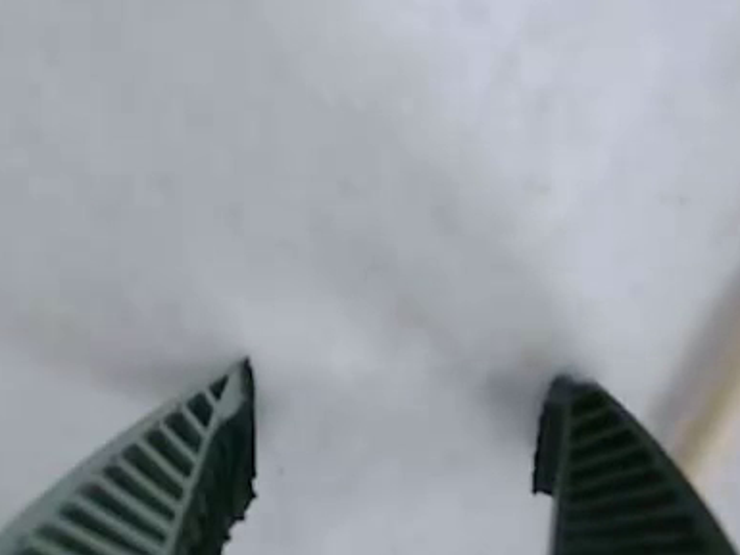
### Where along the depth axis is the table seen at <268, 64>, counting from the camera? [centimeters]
I'd say 11.9 centimeters.

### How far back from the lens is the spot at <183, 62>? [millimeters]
118 millimeters or so.

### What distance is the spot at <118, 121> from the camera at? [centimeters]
Around 12.0 centimeters.

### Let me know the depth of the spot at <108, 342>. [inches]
The camera is 5.3 inches from the spot at <108, 342>.

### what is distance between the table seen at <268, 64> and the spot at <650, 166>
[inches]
About 2.2 inches.

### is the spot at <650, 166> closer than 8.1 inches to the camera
yes

